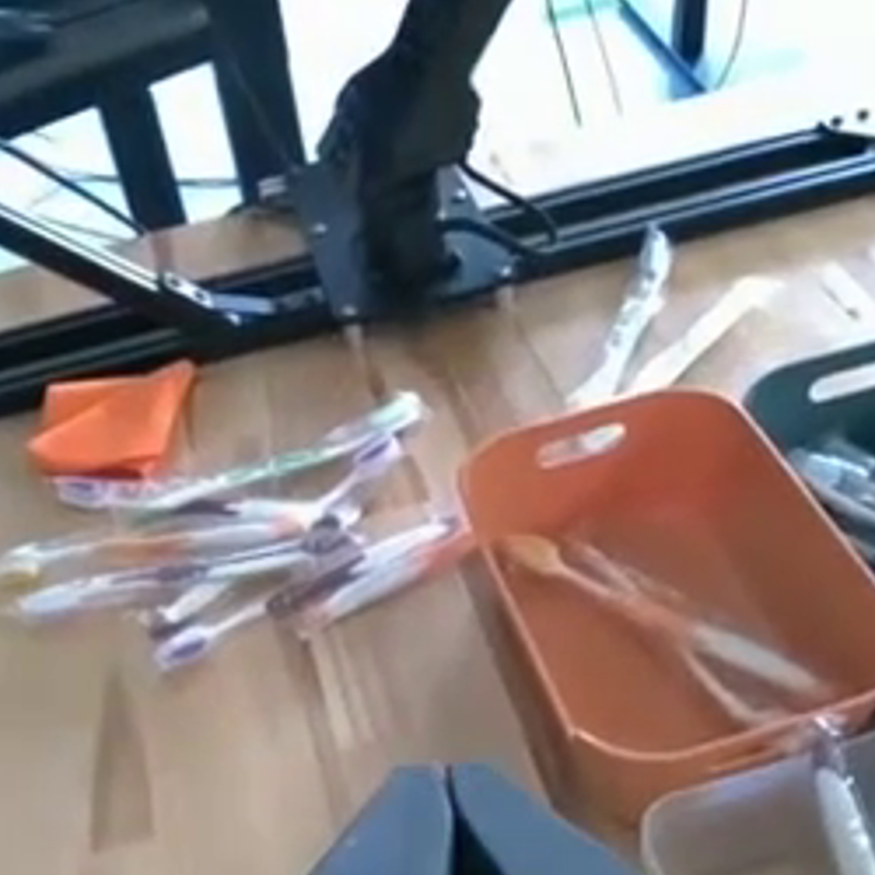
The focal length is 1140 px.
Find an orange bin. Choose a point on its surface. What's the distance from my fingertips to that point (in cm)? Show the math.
Where the fingertips would meet: at (461, 803), depth ~ 10.9 cm
Orange bin: at (652, 474), depth ~ 59.9 cm
Forward = object depth - fingertip depth = 59.9 - 10.9 = 49.0 cm
Right of the fingertips ~ 14.8 cm
Down from the fingertips ~ -9.0 cm
Total distance = sqrt(forward**2 + right**2 + down**2) = sqrt(49.0**2 + 14.8**2 + (-9.0)**2) = 52.0 cm
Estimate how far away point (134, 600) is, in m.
0.635
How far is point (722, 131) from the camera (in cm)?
84.7
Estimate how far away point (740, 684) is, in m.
0.513
